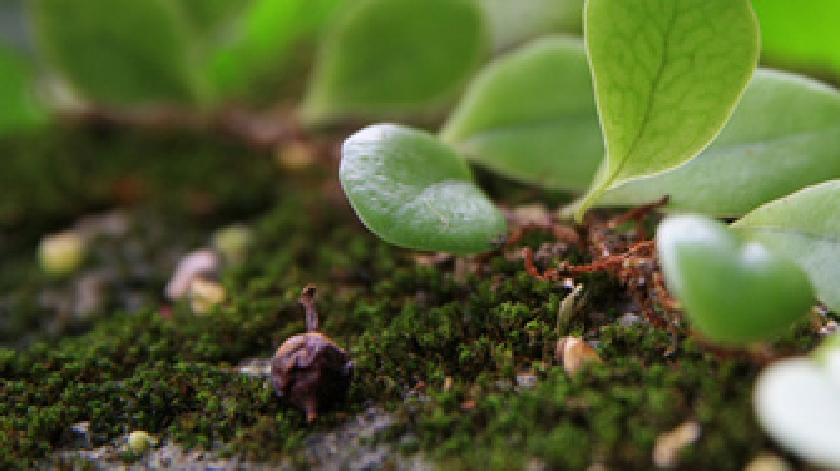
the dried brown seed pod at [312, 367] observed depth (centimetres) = 12
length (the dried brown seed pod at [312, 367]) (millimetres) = 10
